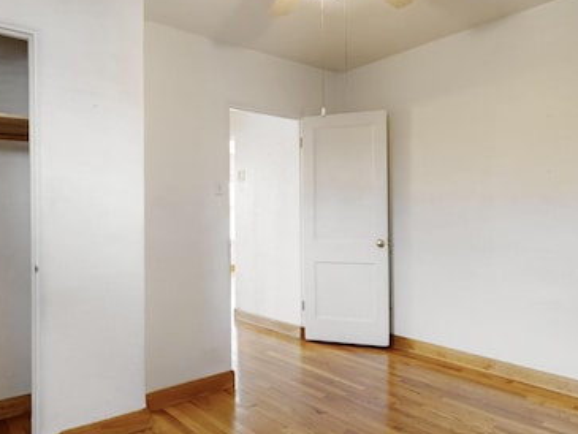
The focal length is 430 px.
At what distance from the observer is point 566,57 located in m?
2.94

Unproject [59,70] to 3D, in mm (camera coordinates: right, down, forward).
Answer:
(-1190, -758, 2202)

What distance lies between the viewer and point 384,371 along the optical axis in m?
3.37

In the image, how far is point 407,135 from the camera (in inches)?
152

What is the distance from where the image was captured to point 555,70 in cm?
300

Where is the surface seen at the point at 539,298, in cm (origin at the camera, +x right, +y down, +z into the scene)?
(176, 57, 308)

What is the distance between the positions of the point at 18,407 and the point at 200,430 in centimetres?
114

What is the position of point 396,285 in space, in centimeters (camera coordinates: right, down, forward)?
(97, 62, 394)

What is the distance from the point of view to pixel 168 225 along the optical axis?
121 inches

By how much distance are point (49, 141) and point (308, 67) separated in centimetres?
261

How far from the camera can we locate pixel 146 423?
2486mm

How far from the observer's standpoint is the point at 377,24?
3.30m

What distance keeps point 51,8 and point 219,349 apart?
240 cm

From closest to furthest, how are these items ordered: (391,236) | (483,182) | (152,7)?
(152,7), (483,182), (391,236)

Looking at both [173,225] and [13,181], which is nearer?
[13,181]

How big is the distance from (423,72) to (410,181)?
3.11 feet

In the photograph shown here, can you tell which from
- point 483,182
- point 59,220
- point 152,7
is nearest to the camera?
point 59,220

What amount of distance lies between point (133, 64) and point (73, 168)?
2.33ft

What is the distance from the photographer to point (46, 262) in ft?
7.12

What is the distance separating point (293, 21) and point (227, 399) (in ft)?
8.91

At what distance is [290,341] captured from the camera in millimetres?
4176

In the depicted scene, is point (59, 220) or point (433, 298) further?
point (433, 298)

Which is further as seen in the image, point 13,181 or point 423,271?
point 423,271
